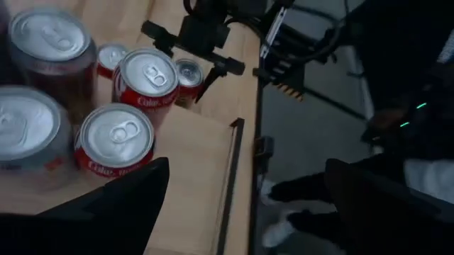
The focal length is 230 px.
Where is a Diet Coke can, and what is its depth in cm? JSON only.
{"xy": [145, 78], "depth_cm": 21.3}
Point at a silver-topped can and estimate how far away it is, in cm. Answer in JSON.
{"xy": [114, 146], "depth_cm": 18.1}
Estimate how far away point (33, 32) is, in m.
0.184
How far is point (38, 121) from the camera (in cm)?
16.4
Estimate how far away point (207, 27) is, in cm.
35.3
